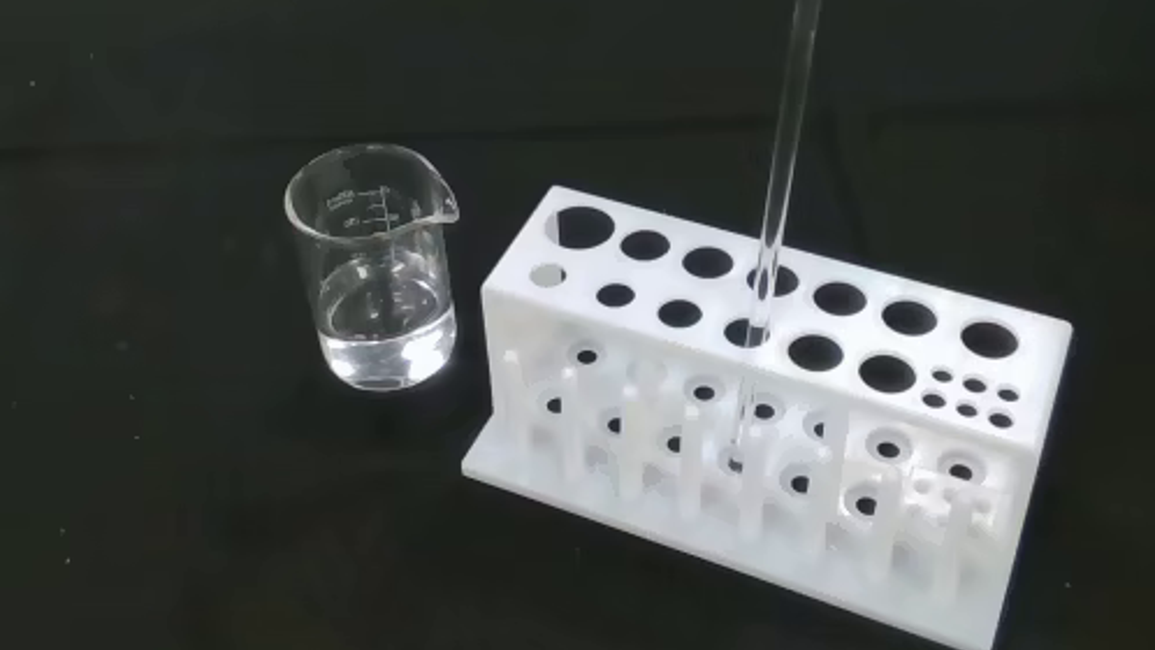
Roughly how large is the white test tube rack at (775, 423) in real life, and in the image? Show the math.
Actual size: about 22.7 cm
Edge pixels: (485, 335), (1029, 491)
Size in pixels = sqrt((1029 - 485)^2 + (491 - 335)^2) = 566 px
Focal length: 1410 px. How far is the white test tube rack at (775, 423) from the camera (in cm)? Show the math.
Distance = focal length * actual size / size in pixels = 1410 * 22.7 / 566 = 56.5 cm
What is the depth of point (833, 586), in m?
0.570
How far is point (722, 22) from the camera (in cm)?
88.8
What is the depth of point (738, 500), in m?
0.589
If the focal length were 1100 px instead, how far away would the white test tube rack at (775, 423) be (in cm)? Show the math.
Distance = focal length * actual size / size in pixels = 1100 * 22.7 / 566 = 44.1 cm
